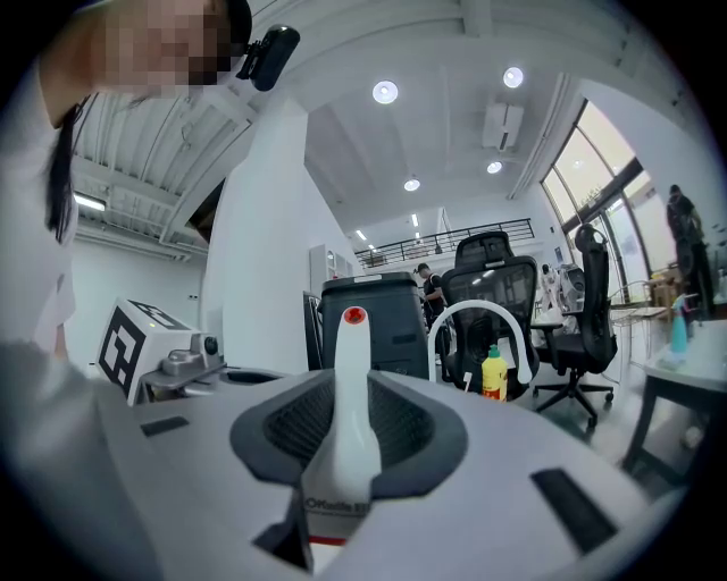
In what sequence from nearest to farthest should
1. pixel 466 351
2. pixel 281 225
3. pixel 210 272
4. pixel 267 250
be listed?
pixel 267 250 → pixel 281 225 → pixel 466 351 → pixel 210 272

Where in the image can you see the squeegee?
(351, 322)

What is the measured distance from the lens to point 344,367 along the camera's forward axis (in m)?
0.113

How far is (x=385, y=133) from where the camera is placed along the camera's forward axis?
3322 mm

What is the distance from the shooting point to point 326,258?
2271 mm

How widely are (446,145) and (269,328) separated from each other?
5.617 meters

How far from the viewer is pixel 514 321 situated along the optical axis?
0.819 feet

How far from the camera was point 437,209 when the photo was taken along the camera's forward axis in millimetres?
5658

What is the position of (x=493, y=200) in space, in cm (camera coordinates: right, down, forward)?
(476.7, -309.4, 461.9)

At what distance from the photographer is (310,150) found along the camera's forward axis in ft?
12.332

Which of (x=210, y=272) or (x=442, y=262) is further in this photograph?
(x=442, y=262)

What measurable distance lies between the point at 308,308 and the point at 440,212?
6.389 m

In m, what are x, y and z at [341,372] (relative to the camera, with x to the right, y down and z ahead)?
(-0.010, 0.057, 0.111)

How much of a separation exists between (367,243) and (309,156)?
3.700 metres

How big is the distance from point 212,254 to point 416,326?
60.48 inches

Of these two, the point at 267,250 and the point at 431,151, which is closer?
the point at 267,250

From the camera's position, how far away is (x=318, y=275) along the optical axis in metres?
2.222

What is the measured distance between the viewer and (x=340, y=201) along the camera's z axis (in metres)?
5.603
